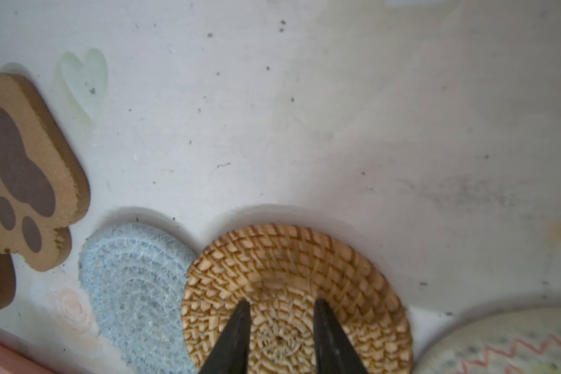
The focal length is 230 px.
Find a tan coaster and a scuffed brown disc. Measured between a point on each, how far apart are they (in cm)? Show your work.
Tan coaster: at (25, 181), depth ≈ 14.3 cm
Scuffed brown disc: at (275, 266), depth ≈ 9.7 cm
Gap in the image plane ≈ 16.3 cm
Depth gap = 14.3 - 9.7 = 4.6 cm
Total distance = √(gap in the image plane² + depth gap²) = √(16.3² + 4.6²) = 16.9 cm
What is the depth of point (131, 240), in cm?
12.4
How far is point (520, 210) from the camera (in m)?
0.07
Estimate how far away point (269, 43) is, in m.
0.09
